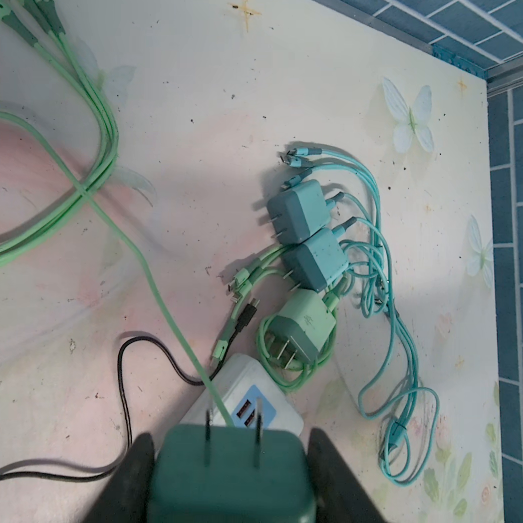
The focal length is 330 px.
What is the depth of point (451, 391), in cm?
45.6
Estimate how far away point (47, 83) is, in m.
0.214
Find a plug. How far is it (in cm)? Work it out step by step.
Location: (298, 209)
Edge pixels: (273, 225), (326, 201)
Span in pixels = √((326 - 273)² + (225 - 201)²) = 58 px
True span ≈ 5.2 cm
Depth = focal length × true span / span in pixels = 330 × 5.2 / 58 = 29.6 cm
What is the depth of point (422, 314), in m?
0.424
